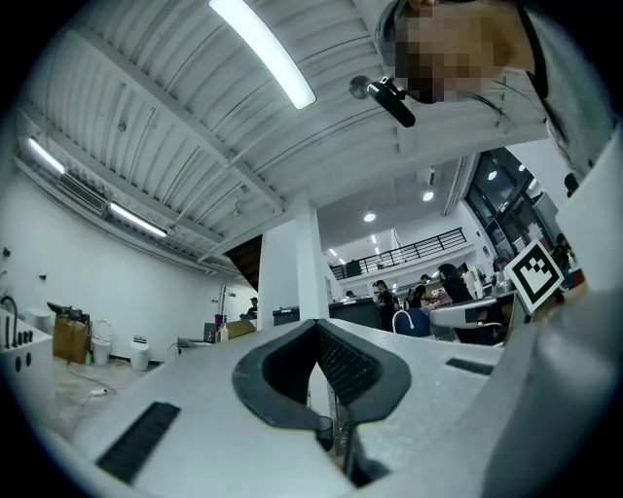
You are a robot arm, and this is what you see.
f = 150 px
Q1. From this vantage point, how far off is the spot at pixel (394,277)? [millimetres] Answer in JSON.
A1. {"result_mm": 6384}

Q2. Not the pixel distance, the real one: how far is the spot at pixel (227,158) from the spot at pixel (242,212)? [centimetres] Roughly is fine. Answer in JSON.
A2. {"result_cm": 113}

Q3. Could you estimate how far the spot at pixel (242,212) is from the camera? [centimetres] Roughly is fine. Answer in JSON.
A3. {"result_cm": 238}

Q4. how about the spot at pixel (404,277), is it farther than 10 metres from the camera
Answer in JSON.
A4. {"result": false}

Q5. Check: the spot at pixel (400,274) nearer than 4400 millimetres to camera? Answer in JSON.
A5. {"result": false}

